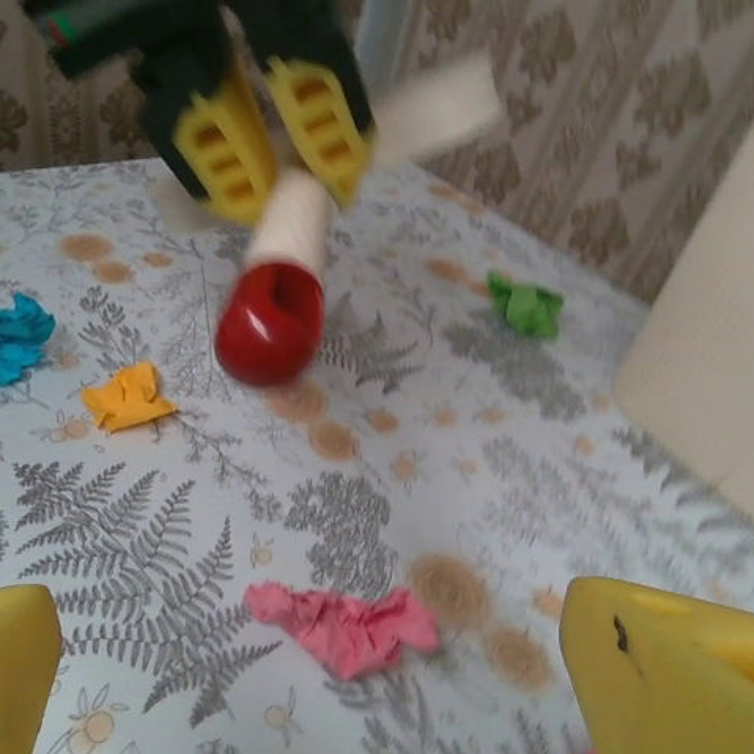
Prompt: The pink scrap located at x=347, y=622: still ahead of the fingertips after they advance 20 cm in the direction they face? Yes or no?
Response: no

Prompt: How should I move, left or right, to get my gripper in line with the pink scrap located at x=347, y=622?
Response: right

